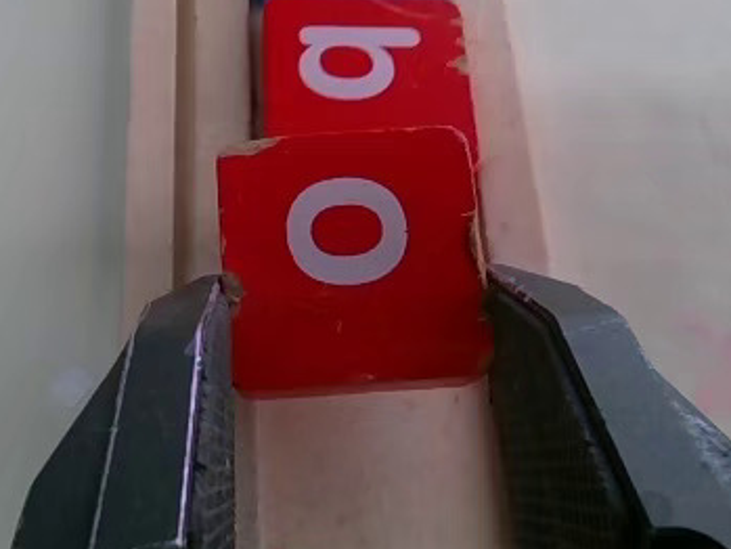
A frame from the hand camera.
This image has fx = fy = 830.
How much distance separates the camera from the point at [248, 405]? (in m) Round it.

0.11 metres

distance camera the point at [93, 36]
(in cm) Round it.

13 centimetres

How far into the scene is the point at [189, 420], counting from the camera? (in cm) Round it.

7 centimetres

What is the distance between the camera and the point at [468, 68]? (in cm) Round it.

12 centimetres

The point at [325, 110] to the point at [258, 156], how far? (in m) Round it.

0.02 metres

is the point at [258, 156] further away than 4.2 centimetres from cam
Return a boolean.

true

